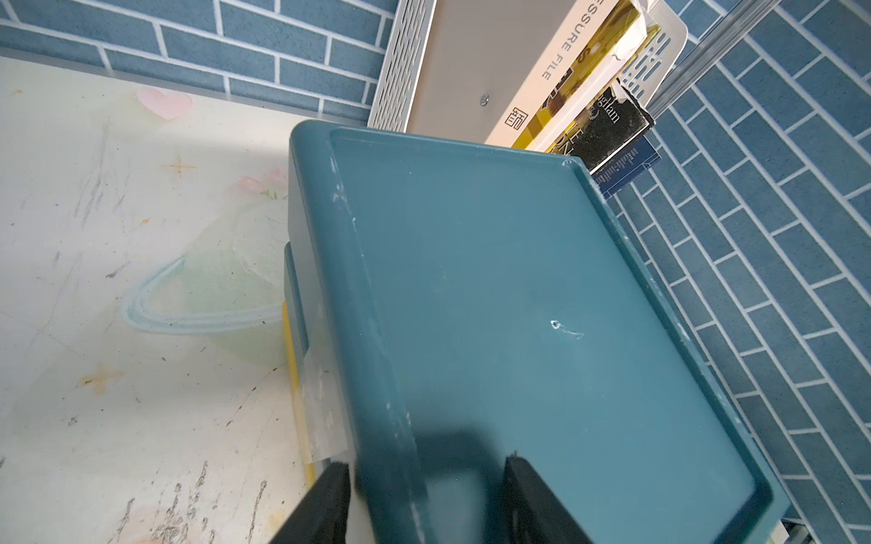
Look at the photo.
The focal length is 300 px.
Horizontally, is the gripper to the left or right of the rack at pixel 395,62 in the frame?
right
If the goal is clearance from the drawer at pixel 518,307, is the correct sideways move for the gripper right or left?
left
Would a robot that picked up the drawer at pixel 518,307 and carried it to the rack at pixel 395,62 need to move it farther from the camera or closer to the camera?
farther
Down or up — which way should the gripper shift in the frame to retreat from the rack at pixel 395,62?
down
